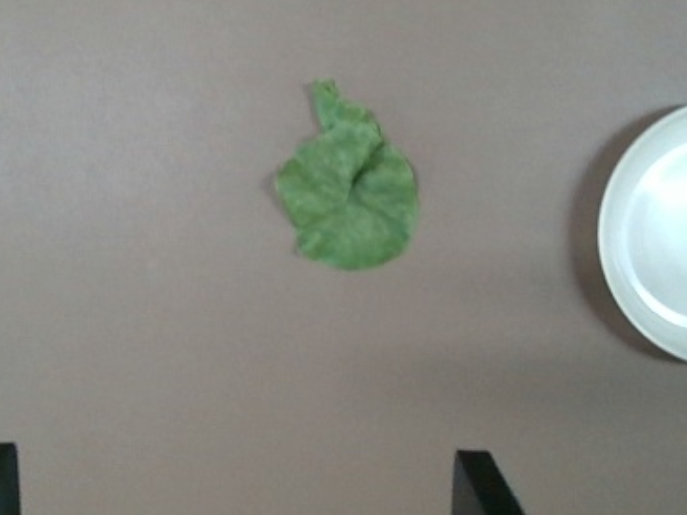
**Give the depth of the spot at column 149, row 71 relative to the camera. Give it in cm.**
54.5 centimetres

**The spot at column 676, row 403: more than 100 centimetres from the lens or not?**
No

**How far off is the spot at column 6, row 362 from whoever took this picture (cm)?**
55.9 centimetres

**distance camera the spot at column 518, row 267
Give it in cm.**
57.5 centimetres

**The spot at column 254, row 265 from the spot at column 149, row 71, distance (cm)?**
16.9 centimetres

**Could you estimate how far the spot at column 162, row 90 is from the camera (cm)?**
54.7 centimetres

